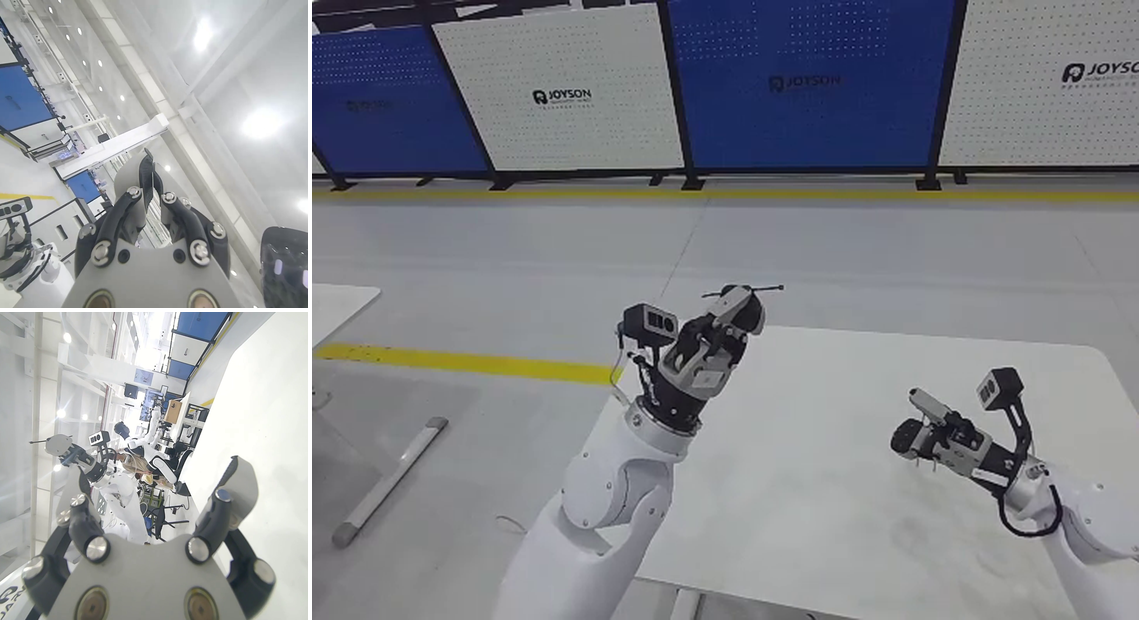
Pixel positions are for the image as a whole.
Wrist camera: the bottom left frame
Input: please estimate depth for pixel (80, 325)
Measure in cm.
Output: Depth: 311.6 centimetres.
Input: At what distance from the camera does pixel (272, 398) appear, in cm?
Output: The depth is 23.8 centimetres.
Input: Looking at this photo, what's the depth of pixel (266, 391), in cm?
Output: Roughly 25.2 centimetres from the viewpoint.
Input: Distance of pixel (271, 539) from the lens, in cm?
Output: 20.2 centimetres or so.
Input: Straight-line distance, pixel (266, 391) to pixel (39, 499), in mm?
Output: It's about 5100 millimetres.
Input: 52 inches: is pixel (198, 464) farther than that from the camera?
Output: no
